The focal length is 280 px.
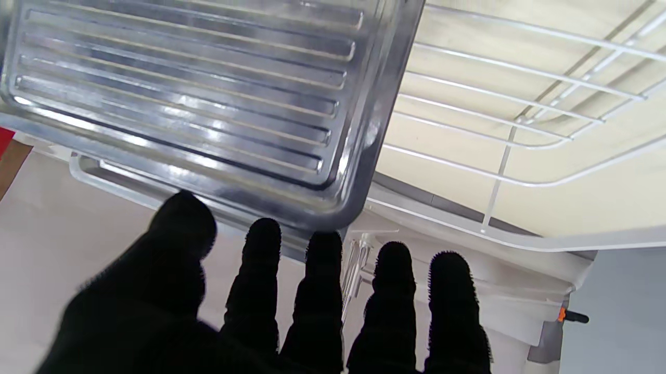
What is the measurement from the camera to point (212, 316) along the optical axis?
0.405m

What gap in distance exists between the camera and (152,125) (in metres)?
0.138

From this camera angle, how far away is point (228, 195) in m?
0.134

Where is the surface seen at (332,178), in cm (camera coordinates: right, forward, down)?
(0.5, 12.3, -0.6)

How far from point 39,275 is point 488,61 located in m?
0.568

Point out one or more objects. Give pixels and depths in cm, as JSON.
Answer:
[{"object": "tray", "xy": [197, 94], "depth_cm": 13.1}]

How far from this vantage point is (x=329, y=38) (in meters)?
0.116

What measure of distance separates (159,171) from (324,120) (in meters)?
0.086

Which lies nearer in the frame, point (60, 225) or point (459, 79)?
point (459, 79)

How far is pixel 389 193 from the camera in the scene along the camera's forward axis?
482mm

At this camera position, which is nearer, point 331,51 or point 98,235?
point 331,51

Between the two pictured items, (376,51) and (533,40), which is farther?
(533,40)

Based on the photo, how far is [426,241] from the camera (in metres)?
0.496

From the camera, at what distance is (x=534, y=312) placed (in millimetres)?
457

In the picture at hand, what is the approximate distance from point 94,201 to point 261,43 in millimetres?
422

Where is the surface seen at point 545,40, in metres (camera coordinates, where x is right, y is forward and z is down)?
(0.131, 0.163, -0.089)

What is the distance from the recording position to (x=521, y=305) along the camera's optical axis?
46.1cm

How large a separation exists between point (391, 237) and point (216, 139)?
1.333 ft
